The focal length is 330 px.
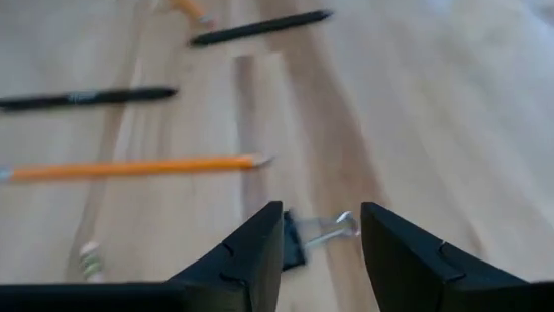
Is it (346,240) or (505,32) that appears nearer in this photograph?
(346,240)

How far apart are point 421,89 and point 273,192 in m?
0.151

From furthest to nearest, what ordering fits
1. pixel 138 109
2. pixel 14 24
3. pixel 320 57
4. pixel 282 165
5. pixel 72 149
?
1. pixel 14 24
2. pixel 320 57
3. pixel 138 109
4. pixel 72 149
5. pixel 282 165

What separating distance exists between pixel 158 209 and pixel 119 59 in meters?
0.178

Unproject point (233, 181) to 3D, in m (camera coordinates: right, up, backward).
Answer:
(-0.028, -0.016, -0.214)

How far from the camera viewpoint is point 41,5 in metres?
0.385

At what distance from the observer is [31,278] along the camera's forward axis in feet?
0.596

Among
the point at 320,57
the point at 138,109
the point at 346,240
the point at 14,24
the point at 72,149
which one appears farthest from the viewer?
the point at 14,24

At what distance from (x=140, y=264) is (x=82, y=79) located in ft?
0.633

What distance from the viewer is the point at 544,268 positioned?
0.165 m

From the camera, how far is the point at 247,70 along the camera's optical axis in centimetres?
28.8

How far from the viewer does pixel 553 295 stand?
0.035 metres

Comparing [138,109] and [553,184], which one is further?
[138,109]

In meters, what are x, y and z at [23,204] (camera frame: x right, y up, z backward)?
(-0.160, -0.031, -0.213)

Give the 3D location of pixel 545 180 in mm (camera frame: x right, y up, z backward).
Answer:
(172, -16, -199)

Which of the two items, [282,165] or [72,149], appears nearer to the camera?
[282,165]

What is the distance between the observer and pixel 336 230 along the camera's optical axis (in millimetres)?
187

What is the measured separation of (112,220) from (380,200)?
0.164m

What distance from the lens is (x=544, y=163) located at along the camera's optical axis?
207mm

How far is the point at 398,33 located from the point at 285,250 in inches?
9.70

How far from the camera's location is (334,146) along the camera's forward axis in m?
0.228

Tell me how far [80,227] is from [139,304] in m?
0.196

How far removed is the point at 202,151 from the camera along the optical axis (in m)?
0.232
